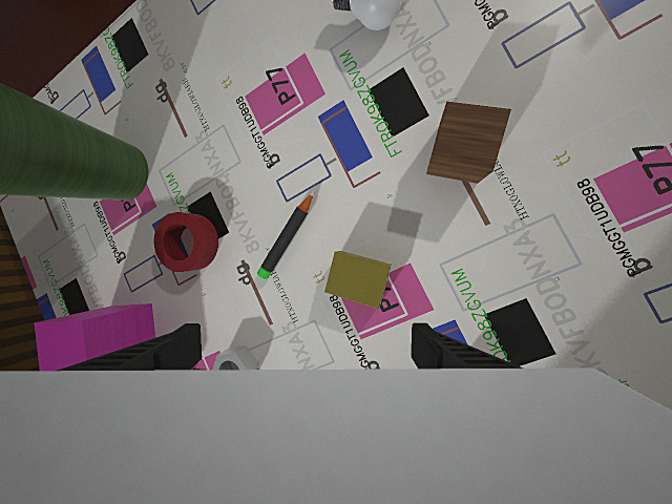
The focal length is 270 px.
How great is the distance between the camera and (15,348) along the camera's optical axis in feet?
1.27

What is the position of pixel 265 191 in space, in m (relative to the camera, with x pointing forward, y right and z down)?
(0.233, -0.061, -0.052)

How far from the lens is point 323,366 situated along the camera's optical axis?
0.23 metres

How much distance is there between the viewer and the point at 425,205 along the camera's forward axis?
0.20 meters

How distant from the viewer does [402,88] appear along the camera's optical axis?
203 millimetres

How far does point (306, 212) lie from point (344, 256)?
51mm

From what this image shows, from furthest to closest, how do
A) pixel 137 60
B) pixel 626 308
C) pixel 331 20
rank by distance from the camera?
pixel 137 60, pixel 331 20, pixel 626 308

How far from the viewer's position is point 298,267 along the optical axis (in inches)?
9.00

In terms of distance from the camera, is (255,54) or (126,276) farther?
(126,276)

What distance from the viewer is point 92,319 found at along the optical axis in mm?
216

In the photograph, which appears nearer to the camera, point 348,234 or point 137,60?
point 348,234

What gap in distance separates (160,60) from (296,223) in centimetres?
21.0

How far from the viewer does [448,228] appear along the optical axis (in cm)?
19.9

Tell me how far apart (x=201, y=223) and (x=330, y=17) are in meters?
0.20

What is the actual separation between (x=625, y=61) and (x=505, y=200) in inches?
4.21

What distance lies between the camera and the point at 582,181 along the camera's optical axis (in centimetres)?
17.8

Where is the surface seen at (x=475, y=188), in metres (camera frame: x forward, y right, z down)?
(0.194, 0.100, -0.046)
